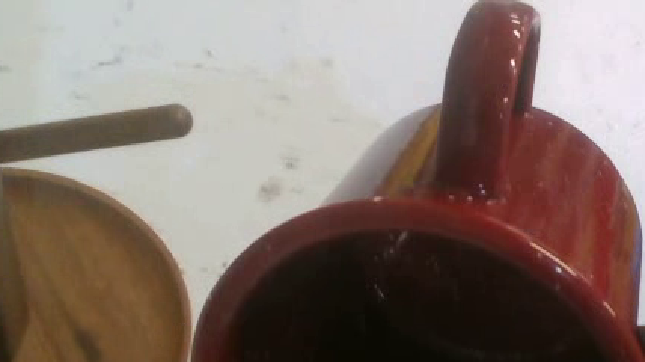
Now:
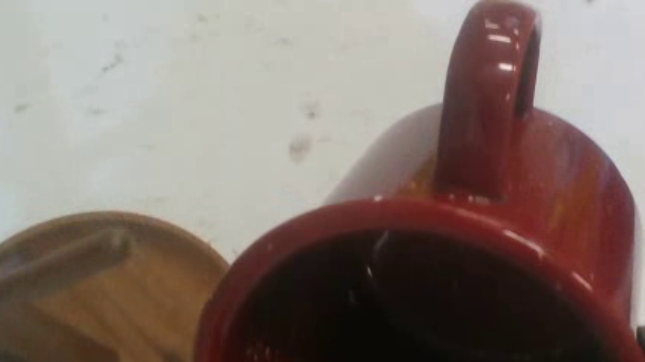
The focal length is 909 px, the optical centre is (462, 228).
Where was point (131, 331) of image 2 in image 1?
[50, 298]
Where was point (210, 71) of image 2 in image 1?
[202, 99]
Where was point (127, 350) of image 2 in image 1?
[39, 316]
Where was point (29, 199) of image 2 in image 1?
out of view
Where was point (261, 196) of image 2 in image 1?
[219, 220]
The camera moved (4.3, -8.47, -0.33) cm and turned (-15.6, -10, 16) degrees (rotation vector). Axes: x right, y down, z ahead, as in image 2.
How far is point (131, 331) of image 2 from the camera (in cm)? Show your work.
Same point in image 1: (50, 298)
Lens distortion: small
Without the rotation = (50, 298) rotated by (15.6, 10, -16) degrees = (227, 138)
Parallax in y = 138 - 331 = -193 px
Pixels from centre = 138 - 228 = -90 px
Depth = (focal length * move down - pixels from centre * move ahead) / parallax = (909 * (-8.47) - (-90) * (-0.33)) / (-193) = (-7699.23 - 29.7) / (-193) = -7728.93 / (-193) = 40.0 cm
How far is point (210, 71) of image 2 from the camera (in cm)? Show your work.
Same point in image 1: (202, 99)
Lens distortion: small
Without the rotation = (202, 99) rotated by (15.6, 10, -16) degrees = (293, -97)
Parallax in y = -97 - 71 = -168 px
Pixels from centre = -97 - 228 = -325 px
Depth = (focal length * move down - pixels from centre * move ahead) / parallax = (909 * (-8.47) - (-325) * (-0.33)) / (-168) = (-7699.23 - 107.25) / (-168) = -7806.48 / (-168) = 46.5 cm
